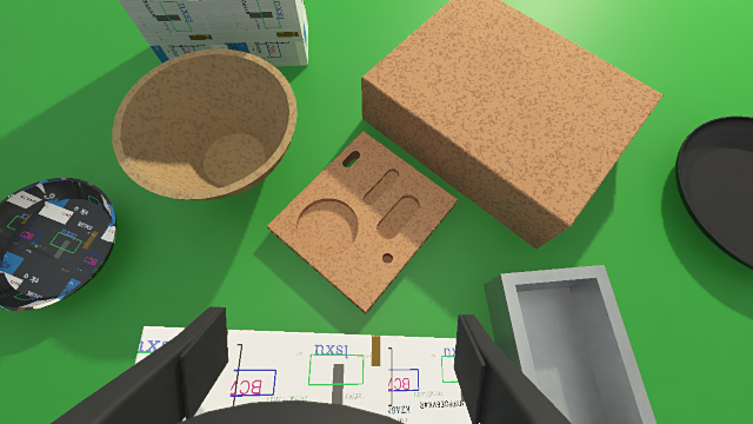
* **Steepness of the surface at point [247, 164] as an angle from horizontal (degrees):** 0 deg
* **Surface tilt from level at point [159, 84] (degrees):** 69 deg
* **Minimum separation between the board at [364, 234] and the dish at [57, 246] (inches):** 3.9 inches
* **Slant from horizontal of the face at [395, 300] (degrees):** 0 deg
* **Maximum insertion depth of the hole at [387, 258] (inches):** 0.3 inches
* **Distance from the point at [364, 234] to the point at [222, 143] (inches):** 5.4 inches
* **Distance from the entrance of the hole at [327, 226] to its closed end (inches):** 0.2 inches
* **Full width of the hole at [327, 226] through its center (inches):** 1.7 inches
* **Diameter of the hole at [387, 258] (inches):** 0.3 inches
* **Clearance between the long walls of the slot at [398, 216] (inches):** 0.6 inches
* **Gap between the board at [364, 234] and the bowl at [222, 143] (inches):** 0.9 inches
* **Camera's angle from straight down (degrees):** 22 deg
